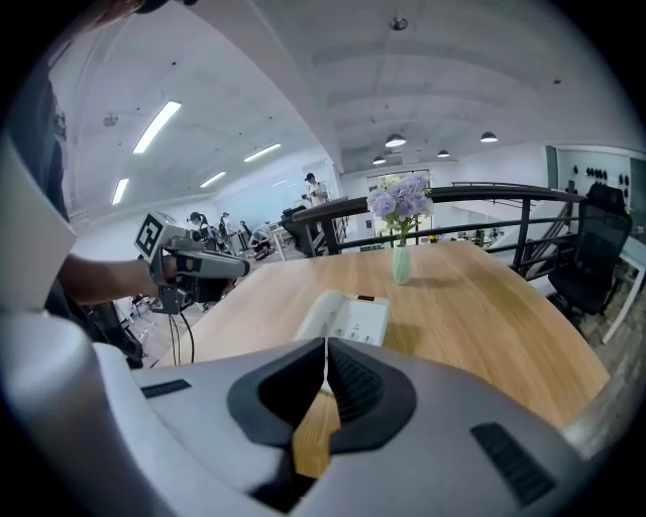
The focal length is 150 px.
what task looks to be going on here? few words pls Handheld gripper manipulation at a table, exact goal unclear
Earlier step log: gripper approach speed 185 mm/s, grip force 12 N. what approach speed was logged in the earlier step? 185 mm/s
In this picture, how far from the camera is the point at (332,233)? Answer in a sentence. Seen from the camera, the point at (332,233) lies at a depth of 86.3 centimeters.
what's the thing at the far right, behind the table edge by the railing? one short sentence It's a black office chair with a mesh back.
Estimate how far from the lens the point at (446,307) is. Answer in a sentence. In this image, the depth of the point at (446,307) is roughly 32.3 centimeters.
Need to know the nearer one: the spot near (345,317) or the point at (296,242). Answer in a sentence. Weighing the spot near (345,317) against the point at (296,242) for camera distance, the nearer is the spot near (345,317).
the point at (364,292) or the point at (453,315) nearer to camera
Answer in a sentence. Of the point at (364,292) and the point at (453,315), the camera is closer to the point at (453,315).
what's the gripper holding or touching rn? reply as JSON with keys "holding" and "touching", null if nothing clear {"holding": null, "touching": null}
